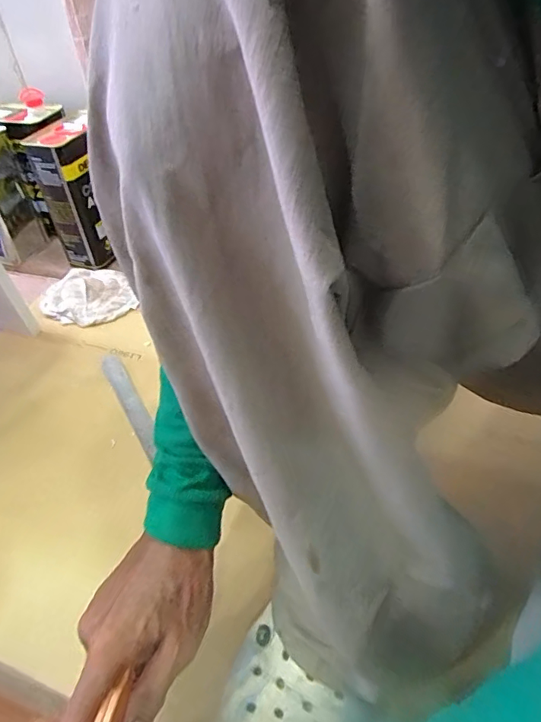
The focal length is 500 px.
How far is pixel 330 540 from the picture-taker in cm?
27.6

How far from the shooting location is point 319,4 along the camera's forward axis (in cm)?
13.4

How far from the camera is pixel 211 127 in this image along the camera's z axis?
0.497 ft

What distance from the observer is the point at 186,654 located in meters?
0.362

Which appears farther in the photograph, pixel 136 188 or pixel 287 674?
pixel 287 674

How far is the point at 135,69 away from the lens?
0.150 meters

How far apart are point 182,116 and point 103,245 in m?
0.825

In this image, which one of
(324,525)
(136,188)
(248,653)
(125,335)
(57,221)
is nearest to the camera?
(136,188)

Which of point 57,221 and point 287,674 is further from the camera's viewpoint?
point 57,221

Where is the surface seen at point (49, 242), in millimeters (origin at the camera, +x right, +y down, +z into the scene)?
(-467, -252, 1005)

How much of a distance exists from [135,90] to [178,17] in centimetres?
2.7

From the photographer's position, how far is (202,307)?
19.1cm

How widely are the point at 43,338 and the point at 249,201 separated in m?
0.727

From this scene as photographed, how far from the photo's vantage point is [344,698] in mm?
390

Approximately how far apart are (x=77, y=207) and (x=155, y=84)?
767mm

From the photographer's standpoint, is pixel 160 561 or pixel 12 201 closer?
pixel 160 561

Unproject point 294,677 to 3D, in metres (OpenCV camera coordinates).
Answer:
(0.017, 0.243, 0.409)

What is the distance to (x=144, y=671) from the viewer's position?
357mm

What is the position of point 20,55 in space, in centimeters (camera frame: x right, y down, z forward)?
(-48.2, -58.9, 88.7)

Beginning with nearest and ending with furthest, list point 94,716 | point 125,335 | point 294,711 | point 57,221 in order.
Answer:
point 94,716 < point 294,711 < point 125,335 < point 57,221

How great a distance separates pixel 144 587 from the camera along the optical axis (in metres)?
0.364

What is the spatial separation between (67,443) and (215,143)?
23.13 inches

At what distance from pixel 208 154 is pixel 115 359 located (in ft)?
2.057
